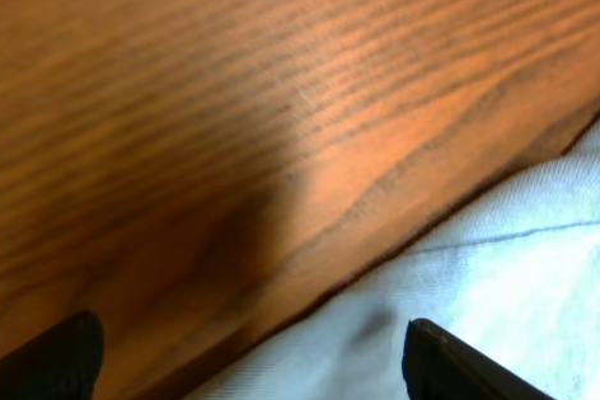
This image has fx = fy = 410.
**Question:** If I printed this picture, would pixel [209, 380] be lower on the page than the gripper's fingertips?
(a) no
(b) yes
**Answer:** (b)

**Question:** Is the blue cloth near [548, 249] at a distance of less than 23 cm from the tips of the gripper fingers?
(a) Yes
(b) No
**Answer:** (a)

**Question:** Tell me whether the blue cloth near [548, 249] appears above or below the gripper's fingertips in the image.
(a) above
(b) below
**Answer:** (a)

